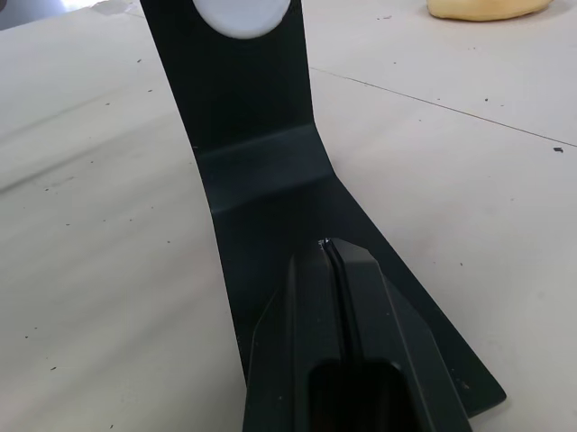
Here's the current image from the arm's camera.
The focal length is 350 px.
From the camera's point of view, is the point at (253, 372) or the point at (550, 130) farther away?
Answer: point at (550, 130)
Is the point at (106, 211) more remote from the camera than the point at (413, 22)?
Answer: No.
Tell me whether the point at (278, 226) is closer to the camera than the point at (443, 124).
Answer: Yes.
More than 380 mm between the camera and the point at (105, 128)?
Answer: No.
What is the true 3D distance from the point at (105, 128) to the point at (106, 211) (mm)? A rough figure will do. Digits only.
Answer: 89
